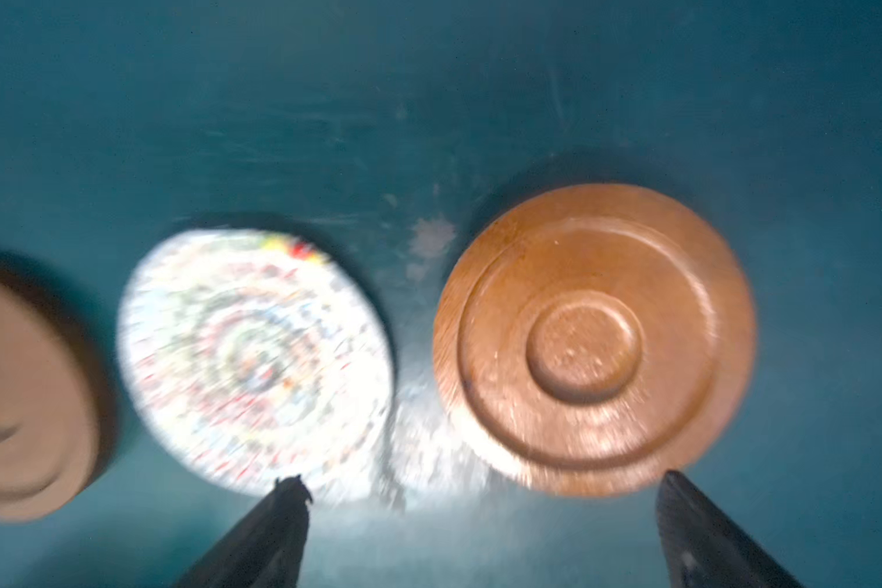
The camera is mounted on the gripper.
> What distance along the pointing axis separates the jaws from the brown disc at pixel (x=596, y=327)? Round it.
about 5 centimetres
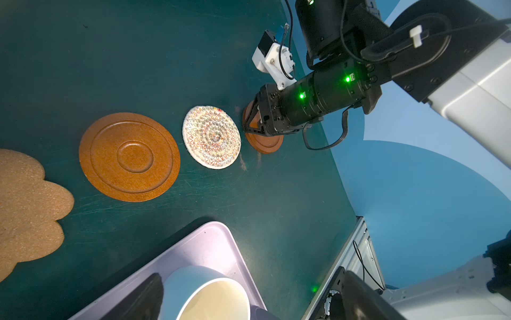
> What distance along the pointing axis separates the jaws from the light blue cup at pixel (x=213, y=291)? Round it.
about 9 centimetres
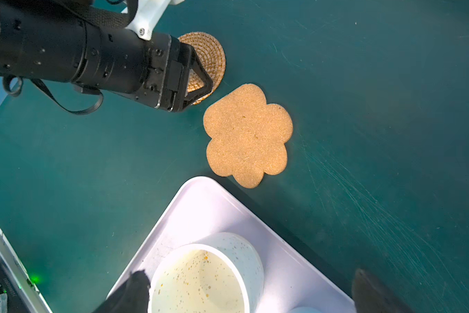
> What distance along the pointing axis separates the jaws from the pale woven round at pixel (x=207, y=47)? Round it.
about 31 centimetres
